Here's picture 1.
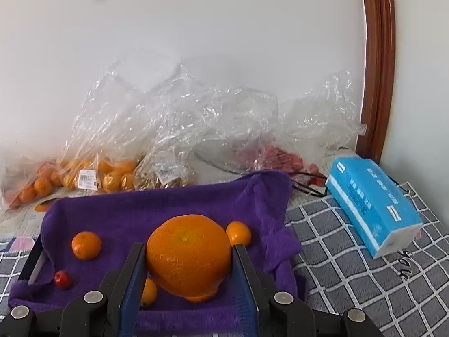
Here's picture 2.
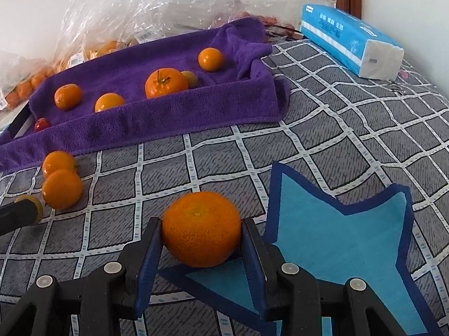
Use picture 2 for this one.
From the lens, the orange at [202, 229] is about 10.0 centimetres away.
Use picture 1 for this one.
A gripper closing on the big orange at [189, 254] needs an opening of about 3.9 centimetres.
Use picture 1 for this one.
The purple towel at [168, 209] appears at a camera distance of 37.9 centimetres.
